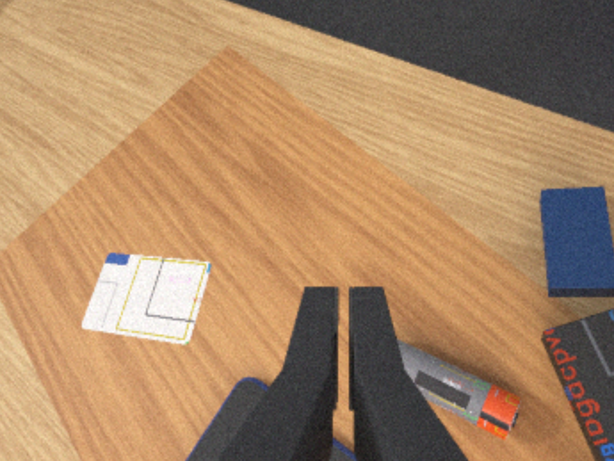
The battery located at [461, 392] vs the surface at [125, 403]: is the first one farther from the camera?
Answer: No.
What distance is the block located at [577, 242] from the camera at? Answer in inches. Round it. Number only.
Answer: 10
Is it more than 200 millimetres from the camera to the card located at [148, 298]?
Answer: Yes.
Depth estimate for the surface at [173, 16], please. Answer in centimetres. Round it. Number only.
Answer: 47
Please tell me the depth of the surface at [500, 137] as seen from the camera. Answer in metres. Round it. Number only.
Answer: 0.32
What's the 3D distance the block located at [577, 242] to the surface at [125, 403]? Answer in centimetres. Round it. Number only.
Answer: 28
